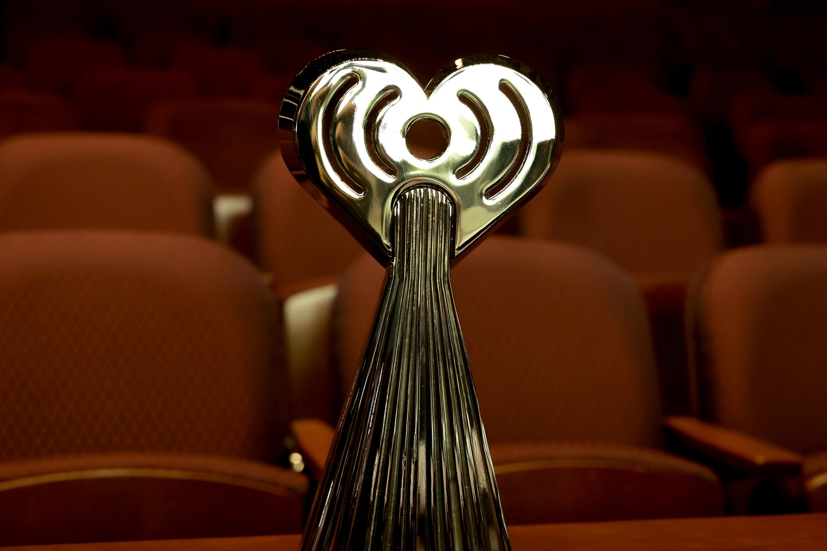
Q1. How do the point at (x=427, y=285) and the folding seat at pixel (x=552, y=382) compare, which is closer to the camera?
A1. The point at (x=427, y=285)

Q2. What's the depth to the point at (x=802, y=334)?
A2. 188.3cm

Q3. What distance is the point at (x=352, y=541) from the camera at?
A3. 97.1cm

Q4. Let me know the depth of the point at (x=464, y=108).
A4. 101.6cm

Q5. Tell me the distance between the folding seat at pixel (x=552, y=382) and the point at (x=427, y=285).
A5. 82.7cm

